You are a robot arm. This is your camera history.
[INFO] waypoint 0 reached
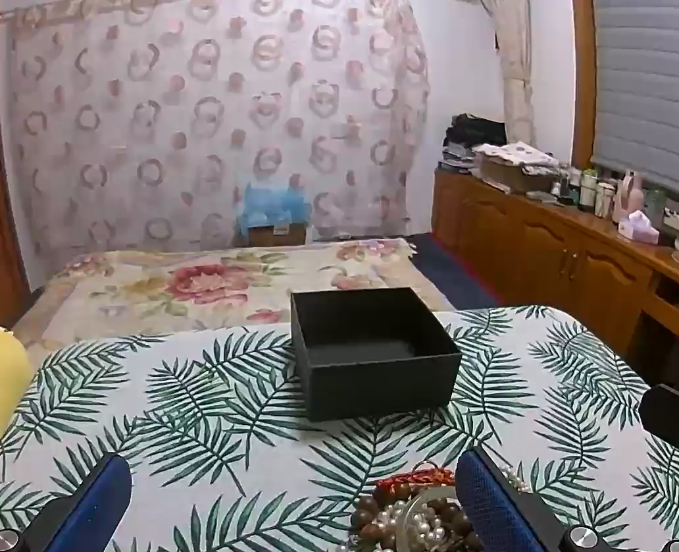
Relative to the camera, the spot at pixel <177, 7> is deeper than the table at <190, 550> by 1.5 m.
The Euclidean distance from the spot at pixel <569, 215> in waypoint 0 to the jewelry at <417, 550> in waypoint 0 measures 1.7 m.
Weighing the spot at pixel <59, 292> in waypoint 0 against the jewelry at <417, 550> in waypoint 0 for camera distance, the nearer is the jewelry at <417, 550> in waypoint 0.
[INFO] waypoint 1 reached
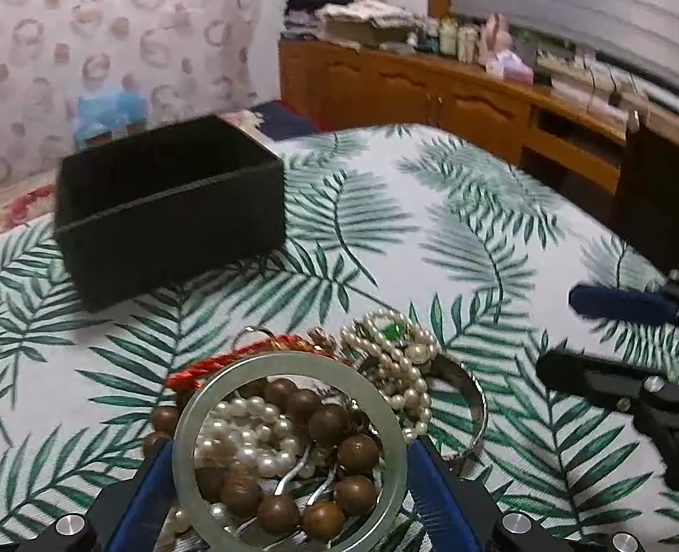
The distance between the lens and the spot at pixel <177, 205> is 0.2 m.
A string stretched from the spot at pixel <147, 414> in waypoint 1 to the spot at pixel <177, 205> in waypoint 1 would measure 0.1 m.
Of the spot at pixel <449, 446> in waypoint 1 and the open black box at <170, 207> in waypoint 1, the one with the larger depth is the open black box at <170, 207> in waypoint 1.
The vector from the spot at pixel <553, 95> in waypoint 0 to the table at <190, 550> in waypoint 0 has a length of 2.4 m.
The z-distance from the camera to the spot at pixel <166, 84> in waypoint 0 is 1.8 m.
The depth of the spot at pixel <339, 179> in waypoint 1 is 0.3 m.
